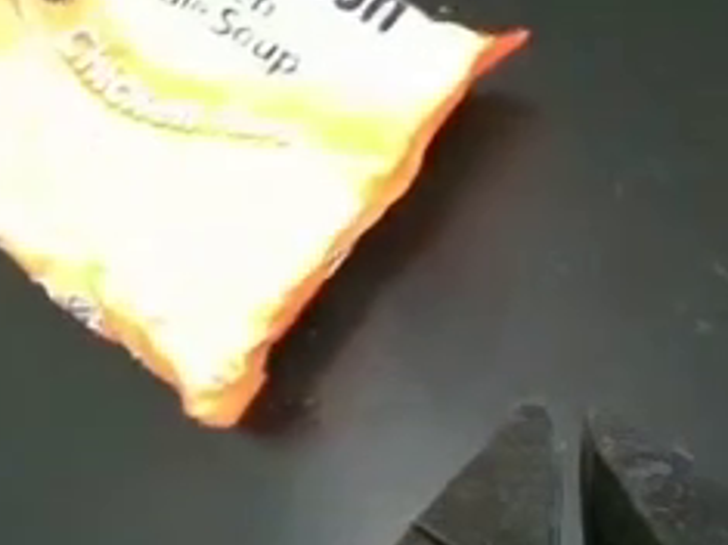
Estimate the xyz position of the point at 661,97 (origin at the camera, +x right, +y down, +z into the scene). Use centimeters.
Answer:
(7.7, -4.5, 25.6)

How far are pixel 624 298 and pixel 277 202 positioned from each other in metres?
0.085

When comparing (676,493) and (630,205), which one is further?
(630,205)

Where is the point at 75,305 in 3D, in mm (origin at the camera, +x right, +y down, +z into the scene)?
(-67, 8, 251)

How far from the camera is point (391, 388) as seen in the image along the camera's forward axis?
9.70 inches

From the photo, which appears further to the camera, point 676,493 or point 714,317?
point 714,317

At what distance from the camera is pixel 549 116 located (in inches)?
10.37

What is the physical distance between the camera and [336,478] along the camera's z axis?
242mm

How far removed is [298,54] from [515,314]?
0.081m

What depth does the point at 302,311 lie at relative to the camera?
10.29 inches

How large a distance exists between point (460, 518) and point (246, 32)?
0.191 meters

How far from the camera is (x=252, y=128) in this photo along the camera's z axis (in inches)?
9.68

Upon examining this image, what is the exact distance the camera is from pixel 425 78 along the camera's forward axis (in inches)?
9.52

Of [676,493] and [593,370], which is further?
[593,370]

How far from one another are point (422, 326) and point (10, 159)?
10.6 cm

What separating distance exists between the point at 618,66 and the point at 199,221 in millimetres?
115

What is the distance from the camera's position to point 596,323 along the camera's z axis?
0.238 meters

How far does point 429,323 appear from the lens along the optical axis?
0.250 metres

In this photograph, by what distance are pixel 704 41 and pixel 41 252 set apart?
17.4cm

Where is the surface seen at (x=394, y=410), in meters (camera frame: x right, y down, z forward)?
(0.008, 0.033, 0.244)

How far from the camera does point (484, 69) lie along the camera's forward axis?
248 millimetres
